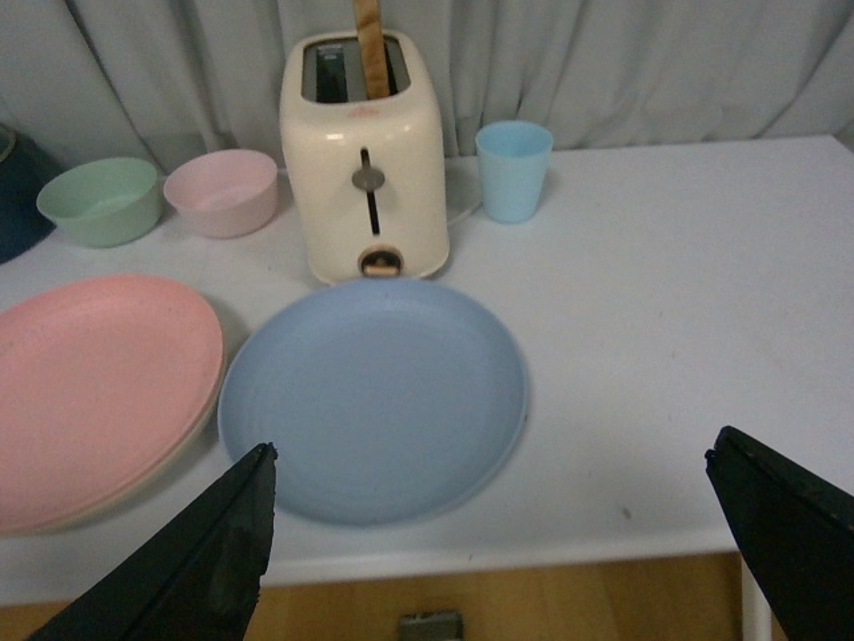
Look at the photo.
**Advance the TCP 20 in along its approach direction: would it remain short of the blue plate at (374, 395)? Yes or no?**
no

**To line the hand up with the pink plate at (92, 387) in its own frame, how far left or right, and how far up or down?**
28.0 cm left; 18.7 cm down

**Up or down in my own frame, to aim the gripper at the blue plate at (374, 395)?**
down

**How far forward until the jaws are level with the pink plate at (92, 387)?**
26.8 cm

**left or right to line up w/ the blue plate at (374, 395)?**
left

